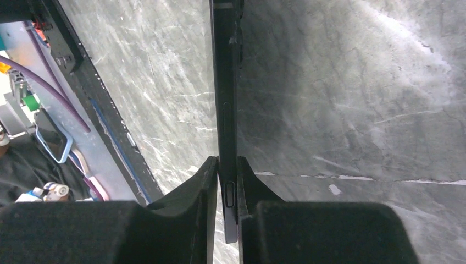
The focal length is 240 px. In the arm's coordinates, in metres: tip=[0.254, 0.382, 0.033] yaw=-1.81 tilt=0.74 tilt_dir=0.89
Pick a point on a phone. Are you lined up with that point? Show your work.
Phone: at (226, 82)
Spot straight below the gripper: (250, 144)
Gap right in the image ≈ 0.015 m (as if seen from straight overhead; perspective puts the point's pixel left of the landing spot)
Gap up in the image ≈ 0.060 m
Image right, in the arm's axes = (cos(yaw), sin(yaw)) = (cos(-1.81), sin(-1.81)) = (-0.237, -0.972)
Image up, in the arm's axes = (-sin(yaw), cos(yaw)) = (0.972, -0.237)
Move = gap right × image right + gap up × image up = 0.015 × (-0.237, -0.972) + 0.060 × (0.972, -0.237) = (0.055, -0.029) m
Target = tip + move = (0.254, 0.382) + (0.055, -0.029) = (0.309, 0.353) m
Distance to move = √(0.055² + (-0.029)²) = 0.062 m
Lined up (within 0.02 m)? 0.062 ≥ 0.02, so no
